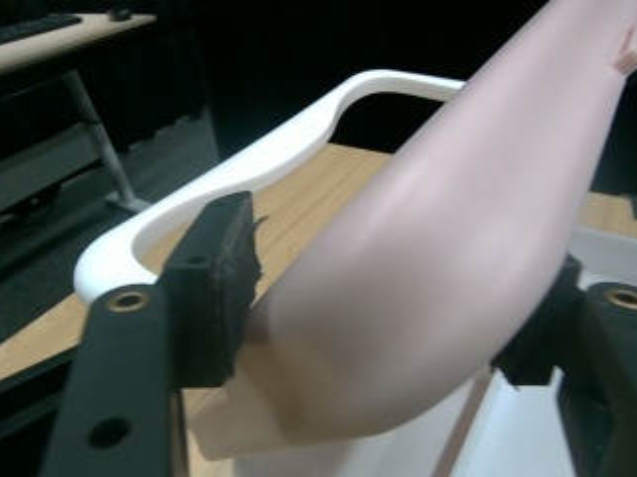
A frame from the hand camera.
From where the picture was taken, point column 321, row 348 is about 7.8 cm away.
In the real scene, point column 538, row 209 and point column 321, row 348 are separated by 4.7 cm, point to point.
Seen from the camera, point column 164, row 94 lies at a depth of 234.4 cm.
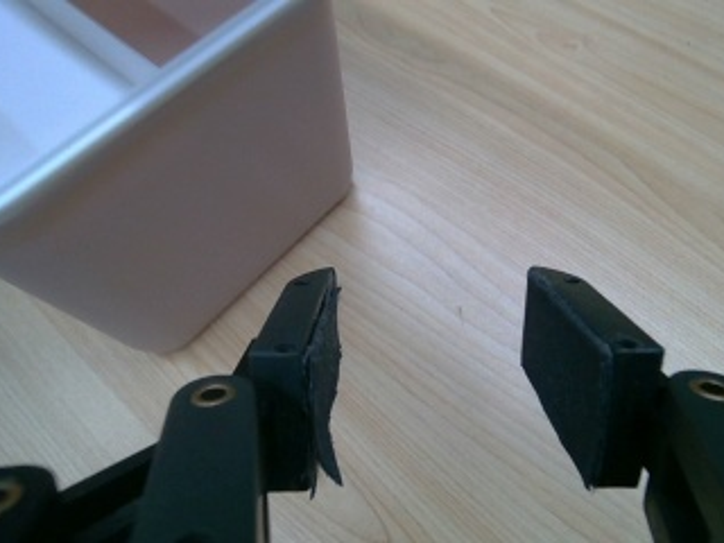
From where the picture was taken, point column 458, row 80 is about 31.1 cm away.
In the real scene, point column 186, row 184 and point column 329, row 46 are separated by 7.4 cm, point to point.
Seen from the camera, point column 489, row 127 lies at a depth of 29.3 cm.
